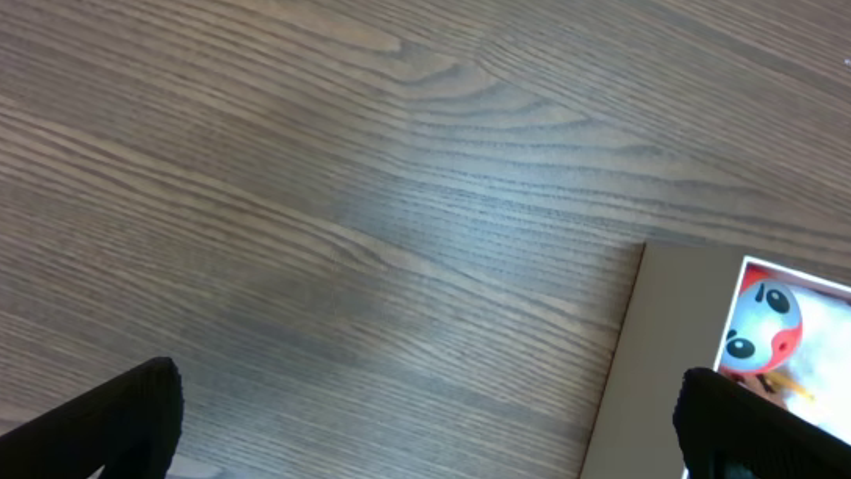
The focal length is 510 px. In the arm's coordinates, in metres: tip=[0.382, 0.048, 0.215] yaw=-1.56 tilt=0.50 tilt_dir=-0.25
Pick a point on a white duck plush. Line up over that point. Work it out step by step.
White duck plush: pixel (842, 367)
Spot straight below the gripper: (381, 267)
Gap right in the picture ≈ 0.264 m
Gap up in the picture ≈ -0.054 m
Picture right, in the arm's axes = (cos(yaw), sin(yaw)) = (cos(-1.56), sin(-1.56)) = (0.011, -1.000)
Picture up, in the arm's axes = (-sin(yaw), cos(yaw)) = (1.000, 0.011)
Move = gap right × picture right + gap up × picture up = 0.264 × (0.011, -1.000) + (-0.054) × (1.000, 0.011) = (-0.051, -0.265) m
Goal = tip + move = (0.382, 0.048) + (-0.051, -0.265) = (0.331, -0.217) m
Length of the move = √((-0.051)² + (-0.265)²) = 0.270 m
Lined up already (within 0.02 m)? 0.270 ≥ 0.02, so no
